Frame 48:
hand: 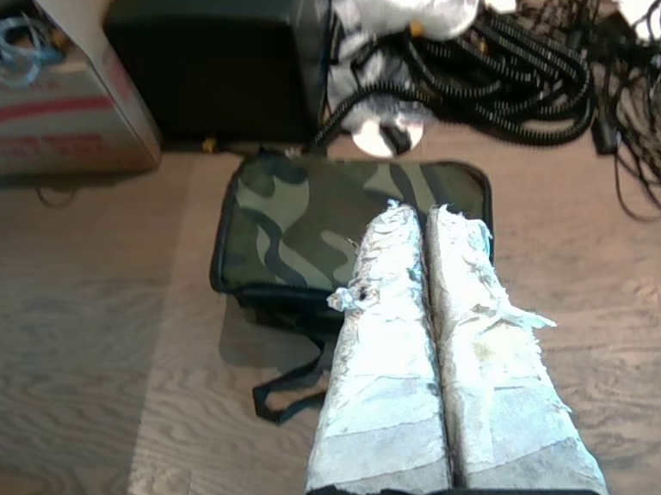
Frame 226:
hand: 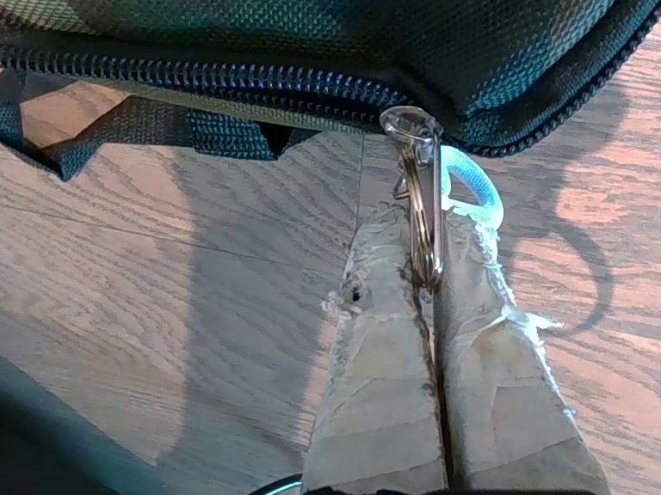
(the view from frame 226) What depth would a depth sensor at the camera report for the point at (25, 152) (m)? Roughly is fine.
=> 0.32 m
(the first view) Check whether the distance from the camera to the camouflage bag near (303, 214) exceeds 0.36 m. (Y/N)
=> Y
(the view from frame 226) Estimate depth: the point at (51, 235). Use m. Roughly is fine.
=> 0.35 m
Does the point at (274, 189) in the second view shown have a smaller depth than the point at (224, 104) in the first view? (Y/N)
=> Y
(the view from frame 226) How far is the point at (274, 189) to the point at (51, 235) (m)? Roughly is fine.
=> 0.16 m
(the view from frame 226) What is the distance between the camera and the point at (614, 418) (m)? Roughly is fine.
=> 0.32 m
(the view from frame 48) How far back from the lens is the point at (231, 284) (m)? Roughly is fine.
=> 0.62 m
